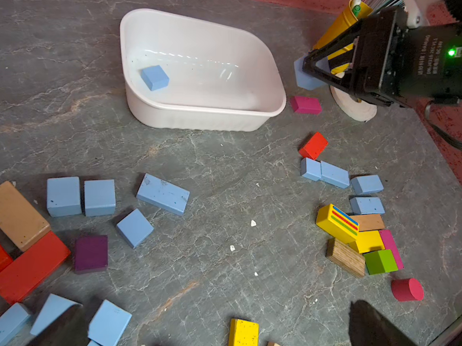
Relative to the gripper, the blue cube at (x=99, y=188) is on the left.
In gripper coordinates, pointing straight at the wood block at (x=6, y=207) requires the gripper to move down.
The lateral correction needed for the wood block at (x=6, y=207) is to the left.
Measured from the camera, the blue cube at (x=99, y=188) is 11 in away.
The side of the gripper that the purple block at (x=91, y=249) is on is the left.
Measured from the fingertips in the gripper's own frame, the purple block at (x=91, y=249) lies 5 in to the left, 4 in down and 5 in forward.
